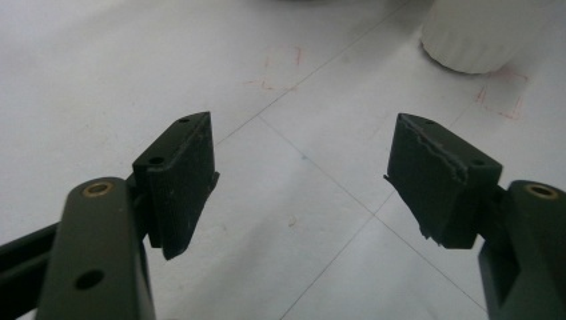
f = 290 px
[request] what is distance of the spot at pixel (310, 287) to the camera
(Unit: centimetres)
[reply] The spot at pixel (310, 287) sits about 13.5 centimetres away.
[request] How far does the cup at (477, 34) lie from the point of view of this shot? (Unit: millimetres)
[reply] 174 millimetres or so.
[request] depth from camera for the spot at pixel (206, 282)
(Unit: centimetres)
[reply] 13.6 centimetres from the camera.
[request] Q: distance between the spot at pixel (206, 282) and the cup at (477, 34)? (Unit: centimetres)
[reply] I get 20.7 centimetres.
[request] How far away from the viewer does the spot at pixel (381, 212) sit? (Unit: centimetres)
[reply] Roughly 15.4 centimetres.
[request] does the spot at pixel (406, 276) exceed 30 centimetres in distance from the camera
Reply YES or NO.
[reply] NO.
